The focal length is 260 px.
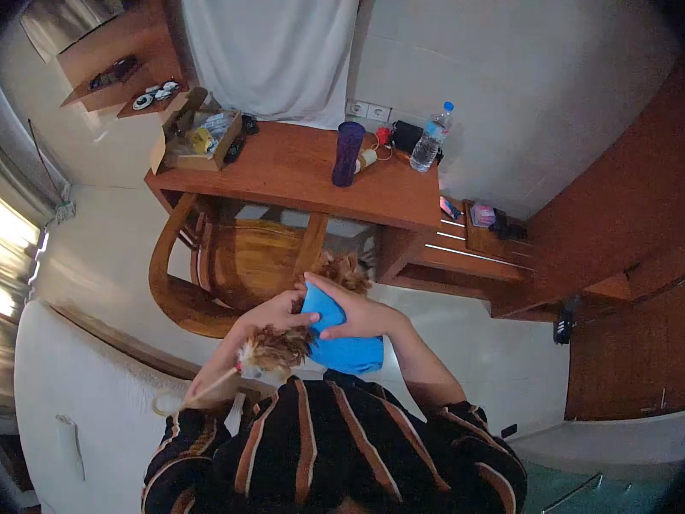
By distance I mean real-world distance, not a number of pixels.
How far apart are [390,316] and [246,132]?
884 millimetres

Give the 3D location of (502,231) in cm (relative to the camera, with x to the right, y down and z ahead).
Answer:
(84.4, -13.6, 120.1)

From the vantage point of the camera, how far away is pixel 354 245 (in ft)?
4.888

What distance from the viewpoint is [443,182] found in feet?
3.909

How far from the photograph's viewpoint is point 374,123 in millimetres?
918

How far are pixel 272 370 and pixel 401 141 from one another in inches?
36.22

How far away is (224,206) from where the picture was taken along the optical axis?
1.107 metres

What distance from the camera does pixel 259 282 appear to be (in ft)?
3.492

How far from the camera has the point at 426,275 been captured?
1229 millimetres

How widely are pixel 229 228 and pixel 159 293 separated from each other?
52.8cm

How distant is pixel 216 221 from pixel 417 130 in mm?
934

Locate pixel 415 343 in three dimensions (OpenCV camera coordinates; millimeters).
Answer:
(119, 139, 398)

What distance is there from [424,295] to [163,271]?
1.291 metres

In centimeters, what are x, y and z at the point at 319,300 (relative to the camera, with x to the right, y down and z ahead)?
(-3.5, 6.8, 41.1)

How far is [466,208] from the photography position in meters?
1.213

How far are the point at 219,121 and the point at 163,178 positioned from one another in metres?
0.318

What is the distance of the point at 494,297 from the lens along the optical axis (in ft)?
4.220

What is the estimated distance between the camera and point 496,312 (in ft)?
4.446
